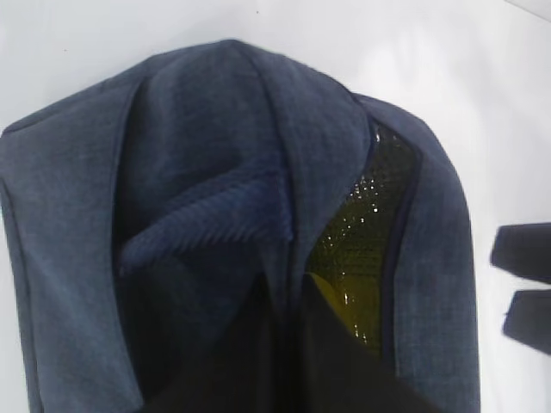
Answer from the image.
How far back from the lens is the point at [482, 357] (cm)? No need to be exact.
45cm.
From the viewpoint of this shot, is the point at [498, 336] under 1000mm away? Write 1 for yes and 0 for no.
1
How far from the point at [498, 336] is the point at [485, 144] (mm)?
210mm.
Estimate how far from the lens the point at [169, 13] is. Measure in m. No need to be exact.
0.31m.
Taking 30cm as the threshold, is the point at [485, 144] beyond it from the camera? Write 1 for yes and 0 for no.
1
